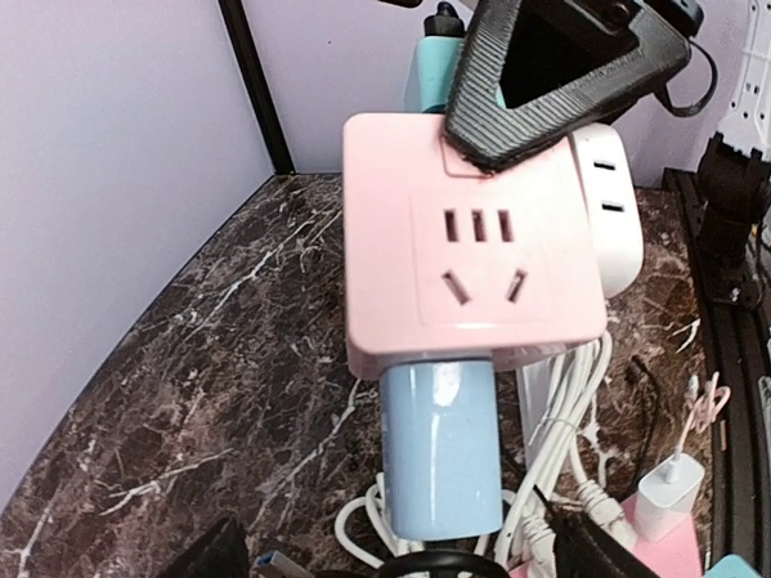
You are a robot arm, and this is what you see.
The forward distance from the fingertips along the gripper's axis to the white adapter at pixel (669, 488) is 8.8 centimeters.
From the hand's current position, the white adapter at pixel (669, 488) is to the right.
